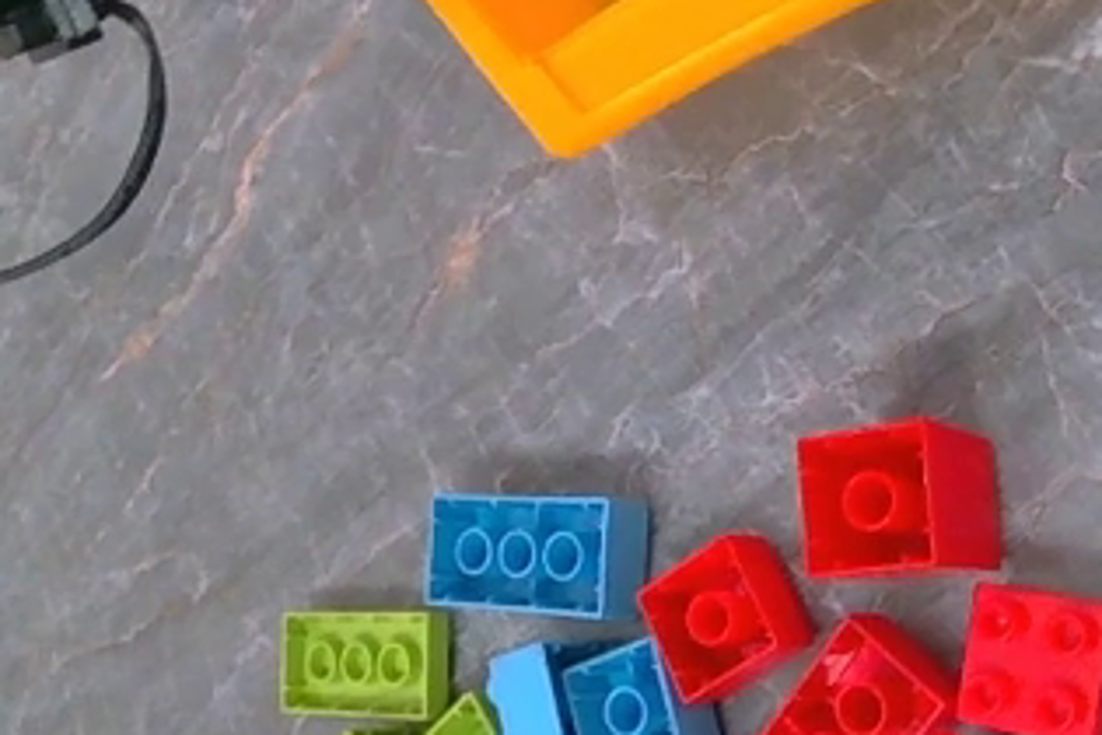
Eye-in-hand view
[request] Is the 4 in finger gap too small to fit the red lego at (900, 495)?
A) Yes
B) No
[reply] B
[request] Keeping the red lego at (900, 495) where it is, which way must the blue brick at (502, 554) be moved to reach it, right or left?
A) left
B) right
[reply] B
[request] Is the blue brick at (502, 554) too wide for the robot's fingers, which open to 0.5 in?
A) Yes
B) No
[reply] A
